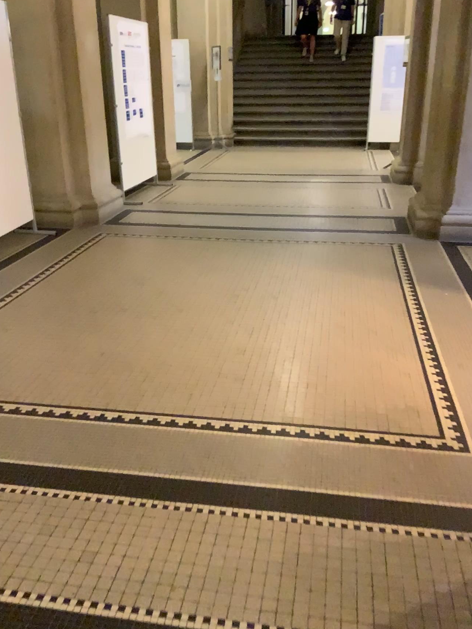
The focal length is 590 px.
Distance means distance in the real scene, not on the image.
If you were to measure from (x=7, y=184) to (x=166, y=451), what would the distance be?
11.2 ft

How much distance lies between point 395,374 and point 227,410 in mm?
864

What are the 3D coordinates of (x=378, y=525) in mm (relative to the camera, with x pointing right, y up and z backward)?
(464, -686, -1924)

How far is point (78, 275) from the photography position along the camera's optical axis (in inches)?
170

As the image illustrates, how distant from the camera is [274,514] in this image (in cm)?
198

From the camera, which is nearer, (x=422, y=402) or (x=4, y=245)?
(x=422, y=402)

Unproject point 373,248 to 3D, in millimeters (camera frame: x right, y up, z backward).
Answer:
(1122, 545, -4800)

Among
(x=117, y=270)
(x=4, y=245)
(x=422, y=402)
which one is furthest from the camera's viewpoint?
(x=4, y=245)

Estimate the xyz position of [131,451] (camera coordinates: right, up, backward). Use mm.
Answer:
(-413, -539, -2327)

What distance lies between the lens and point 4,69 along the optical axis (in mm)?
4710

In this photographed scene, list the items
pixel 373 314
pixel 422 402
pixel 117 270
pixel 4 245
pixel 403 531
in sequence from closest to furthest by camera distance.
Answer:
pixel 403 531 < pixel 422 402 < pixel 373 314 < pixel 117 270 < pixel 4 245

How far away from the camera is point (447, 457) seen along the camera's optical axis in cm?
226

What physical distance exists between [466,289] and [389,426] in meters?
1.84

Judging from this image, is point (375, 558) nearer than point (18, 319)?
Yes

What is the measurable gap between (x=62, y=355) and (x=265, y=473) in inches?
57.1

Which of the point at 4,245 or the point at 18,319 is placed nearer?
the point at 18,319

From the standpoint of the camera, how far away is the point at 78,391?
9.13 ft

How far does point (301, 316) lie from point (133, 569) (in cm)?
204

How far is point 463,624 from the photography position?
1585mm

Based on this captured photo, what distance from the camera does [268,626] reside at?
1580 millimetres

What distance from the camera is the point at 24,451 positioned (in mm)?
2334

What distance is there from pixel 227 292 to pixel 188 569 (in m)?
2.36

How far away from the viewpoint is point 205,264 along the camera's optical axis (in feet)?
14.7
